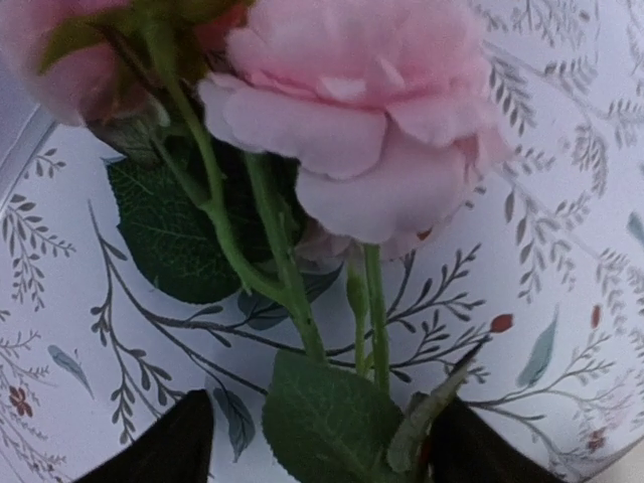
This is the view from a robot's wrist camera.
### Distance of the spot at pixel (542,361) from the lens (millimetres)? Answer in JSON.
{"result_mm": 103}

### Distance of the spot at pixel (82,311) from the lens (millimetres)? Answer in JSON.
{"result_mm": 97}

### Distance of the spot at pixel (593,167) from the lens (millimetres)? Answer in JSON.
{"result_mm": 109}

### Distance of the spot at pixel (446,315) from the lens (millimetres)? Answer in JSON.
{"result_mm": 102}

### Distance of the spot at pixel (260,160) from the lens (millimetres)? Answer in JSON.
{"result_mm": 71}

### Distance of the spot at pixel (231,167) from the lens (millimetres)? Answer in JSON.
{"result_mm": 77}

